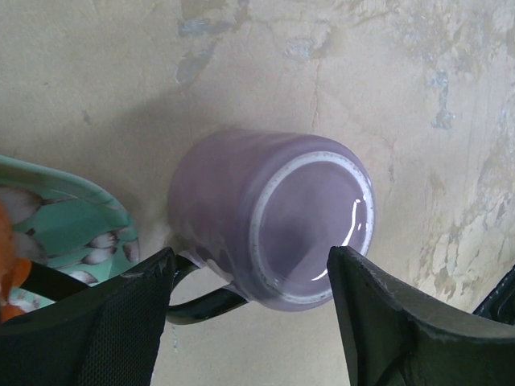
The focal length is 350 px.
Q: Along the tool's pointing axis, how far past the tip is the mug at (x=270, y=195)? Roughly is fine.
A: Around 13mm forward.
Q: is the gripper right of the black handle at (x=218, y=301)
A: yep
Q: How much lateral travel brings the tool tip in line with the mug at (x=270, y=195)? Roughly is fine.
A: Just about 5mm right.
